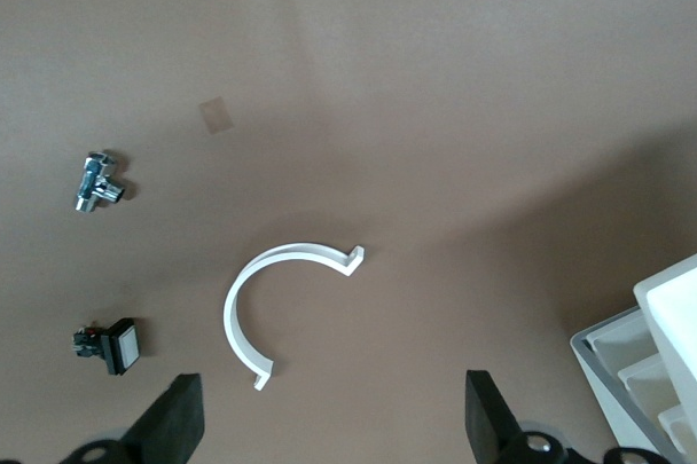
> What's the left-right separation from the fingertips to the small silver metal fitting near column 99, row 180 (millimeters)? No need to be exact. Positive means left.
+240
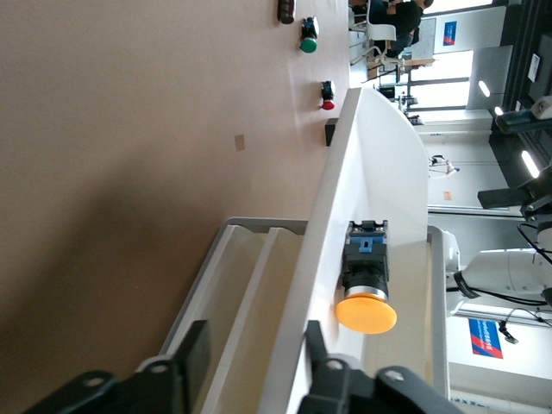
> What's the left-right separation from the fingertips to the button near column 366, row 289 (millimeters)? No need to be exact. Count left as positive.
-71
